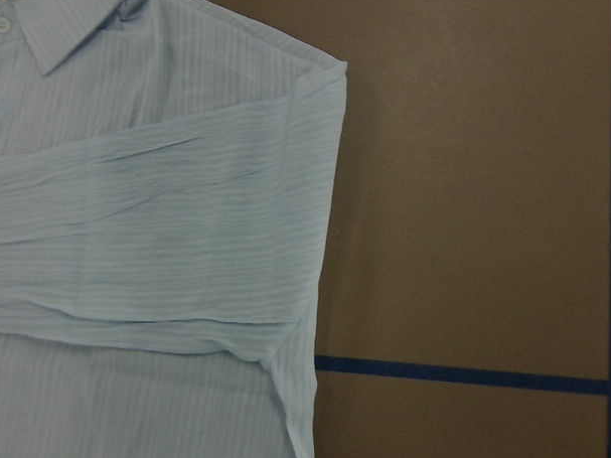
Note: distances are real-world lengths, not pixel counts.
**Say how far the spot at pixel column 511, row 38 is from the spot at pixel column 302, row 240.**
8.5 inches

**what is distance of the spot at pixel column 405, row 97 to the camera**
13.3 inches

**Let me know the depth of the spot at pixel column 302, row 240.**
12.1 inches

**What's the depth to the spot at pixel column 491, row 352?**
12.2 inches

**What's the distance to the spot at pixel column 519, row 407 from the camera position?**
12.0 inches

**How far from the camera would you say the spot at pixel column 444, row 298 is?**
12.4 inches

